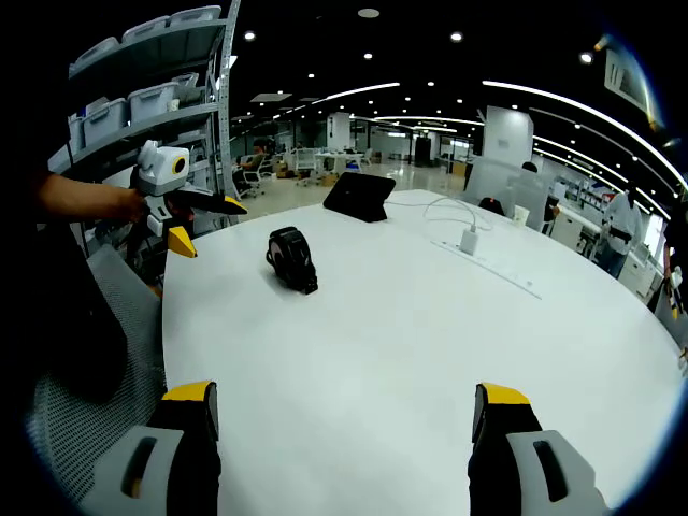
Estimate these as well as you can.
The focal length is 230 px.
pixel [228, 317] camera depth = 0.294 m
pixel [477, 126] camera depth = 4.090 m
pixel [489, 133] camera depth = 3.640 m
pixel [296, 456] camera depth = 0.145 m
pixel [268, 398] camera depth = 0.195 m
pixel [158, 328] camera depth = 0.282 m
